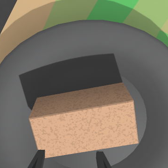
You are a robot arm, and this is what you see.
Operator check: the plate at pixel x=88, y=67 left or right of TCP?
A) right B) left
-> A) right
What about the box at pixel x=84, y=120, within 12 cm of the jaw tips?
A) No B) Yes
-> B) Yes
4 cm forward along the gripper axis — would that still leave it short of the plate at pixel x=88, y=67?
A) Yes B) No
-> A) Yes
